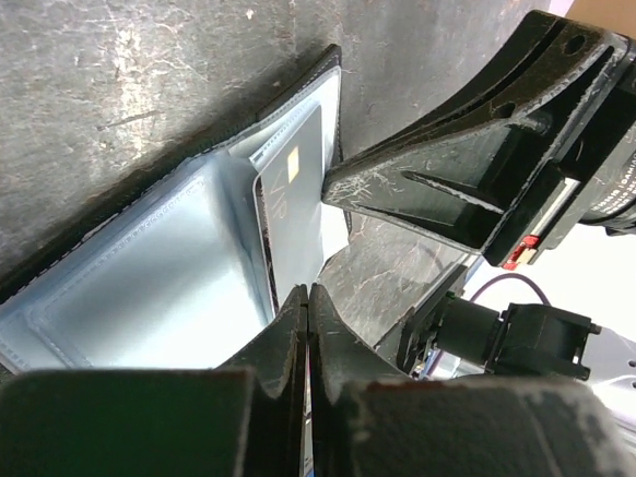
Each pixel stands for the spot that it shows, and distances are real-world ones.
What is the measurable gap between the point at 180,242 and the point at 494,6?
0.354 metres

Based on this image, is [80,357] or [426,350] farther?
[426,350]

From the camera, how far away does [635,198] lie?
7.69 inches

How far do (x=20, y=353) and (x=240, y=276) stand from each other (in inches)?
2.85

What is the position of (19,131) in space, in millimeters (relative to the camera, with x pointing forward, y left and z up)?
(89, 63, 23)

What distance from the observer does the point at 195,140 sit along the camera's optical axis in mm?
130

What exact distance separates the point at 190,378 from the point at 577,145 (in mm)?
195

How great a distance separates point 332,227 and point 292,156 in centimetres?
6.2

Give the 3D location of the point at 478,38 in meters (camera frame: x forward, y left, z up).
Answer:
(0.343, -0.128, 0.161)

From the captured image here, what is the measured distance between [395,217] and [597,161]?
0.274ft

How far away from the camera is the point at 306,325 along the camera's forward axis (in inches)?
4.28

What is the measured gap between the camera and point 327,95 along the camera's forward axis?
163mm

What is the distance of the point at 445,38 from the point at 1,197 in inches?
10.78

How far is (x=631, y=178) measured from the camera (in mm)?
188

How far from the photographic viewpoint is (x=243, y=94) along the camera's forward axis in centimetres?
14.2

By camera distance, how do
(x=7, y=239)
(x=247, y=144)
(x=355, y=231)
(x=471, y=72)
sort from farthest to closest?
(x=471, y=72) > (x=355, y=231) > (x=247, y=144) > (x=7, y=239)

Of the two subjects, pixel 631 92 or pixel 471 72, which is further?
pixel 471 72

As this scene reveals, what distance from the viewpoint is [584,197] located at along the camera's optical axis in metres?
0.178

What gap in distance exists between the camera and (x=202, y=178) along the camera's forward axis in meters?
0.126

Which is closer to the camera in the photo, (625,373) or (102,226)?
(102,226)

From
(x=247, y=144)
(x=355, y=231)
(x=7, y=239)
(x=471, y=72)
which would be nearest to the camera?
(x=7, y=239)

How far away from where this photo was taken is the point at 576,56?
0.526ft

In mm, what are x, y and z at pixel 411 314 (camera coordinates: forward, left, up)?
(416, -91, -74)
